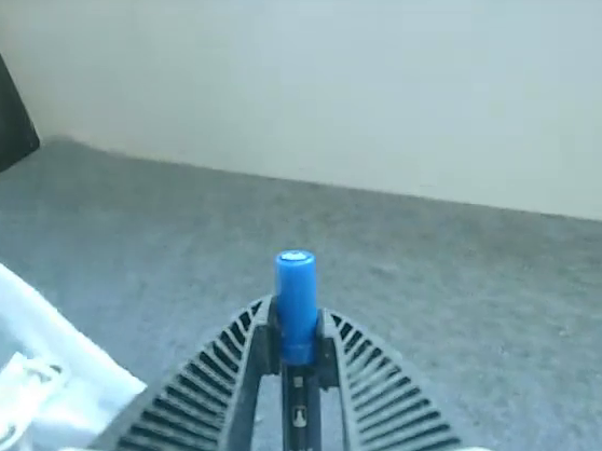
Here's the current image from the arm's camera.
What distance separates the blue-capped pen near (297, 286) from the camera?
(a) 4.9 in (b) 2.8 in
a
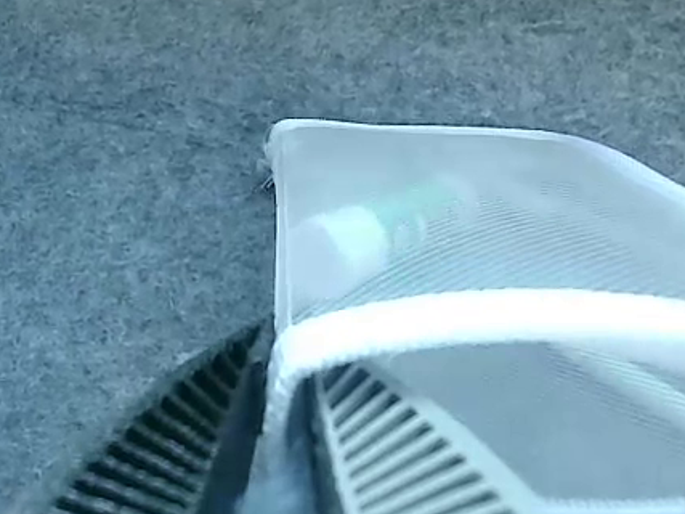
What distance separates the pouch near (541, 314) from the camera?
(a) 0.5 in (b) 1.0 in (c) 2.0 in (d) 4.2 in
d
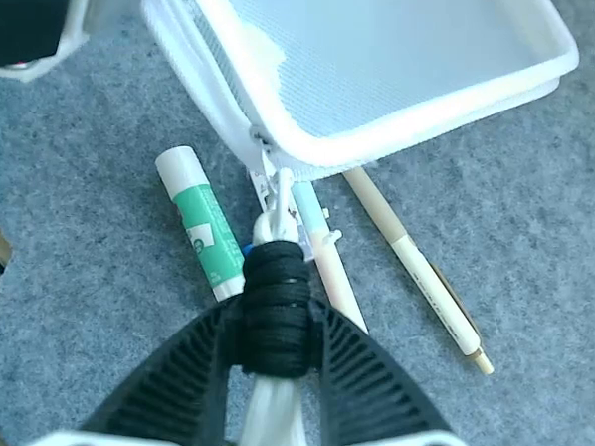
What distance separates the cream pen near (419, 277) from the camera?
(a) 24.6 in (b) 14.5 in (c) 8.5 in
c
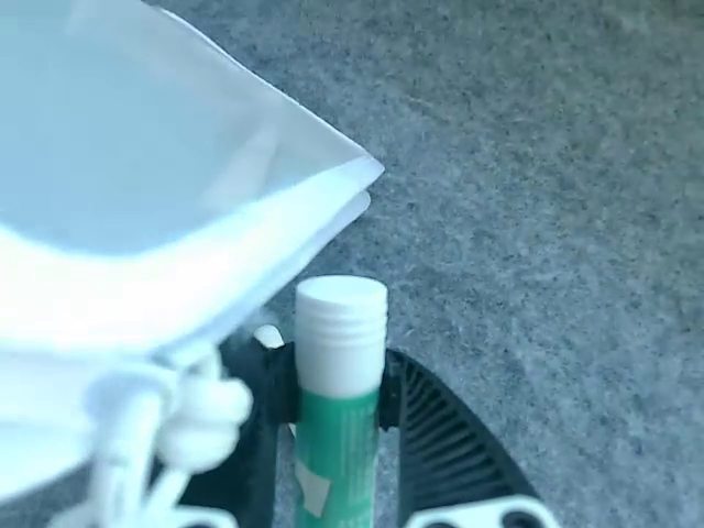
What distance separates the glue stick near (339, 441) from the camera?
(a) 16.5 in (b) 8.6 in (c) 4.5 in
c
